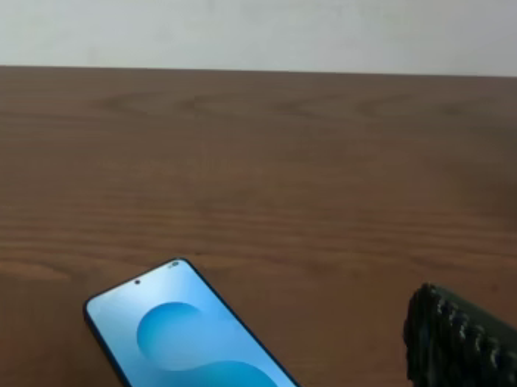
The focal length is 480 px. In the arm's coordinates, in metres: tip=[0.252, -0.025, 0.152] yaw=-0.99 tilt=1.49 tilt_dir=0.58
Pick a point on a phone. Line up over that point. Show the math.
Phone: pixel (189, 359)
Going straight down, the gripper lands: below the image
Offset right in the image ≈ 0.004 m
Offset up in the image ≈ 0.098 m
Image right, in the arm's axes = (cos(yaw), sin(yaw)) = (cos(-0.99), sin(-0.99)) = (0.549, -0.836)
Image up, in the arm's axes = (-sin(yaw), cos(yaw)) = (0.836, 0.549)
Move = offset right × image right + offset up × image up = 0.004 × (0.549, -0.836) + 0.098 × (0.836, 0.549) = (0.084, 0.050) m
New position = tip + move = (0.252, -0.025) + (0.084, 0.050) = (0.336, 0.025) m
Length of the move = √(0.084² + 0.050²) = 0.098 m
Lined up before moving (within 0.02 m)? 0.098 ≥ 0.02, so no
